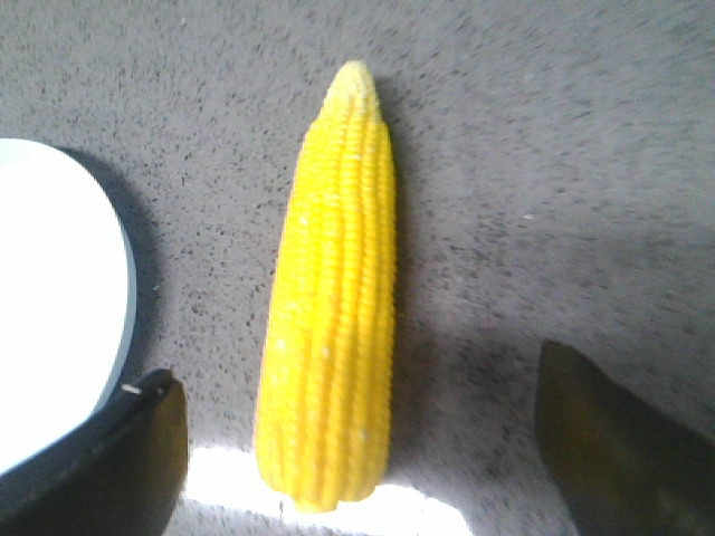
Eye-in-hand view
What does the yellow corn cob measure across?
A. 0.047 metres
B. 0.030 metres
A. 0.047 metres

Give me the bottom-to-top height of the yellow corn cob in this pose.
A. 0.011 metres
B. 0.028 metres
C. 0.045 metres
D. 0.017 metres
C. 0.045 metres

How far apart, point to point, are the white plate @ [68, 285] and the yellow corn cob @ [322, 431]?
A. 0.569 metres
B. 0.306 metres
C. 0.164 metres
C. 0.164 metres

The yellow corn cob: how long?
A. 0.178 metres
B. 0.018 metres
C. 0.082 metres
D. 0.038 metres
A. 0.178 metres

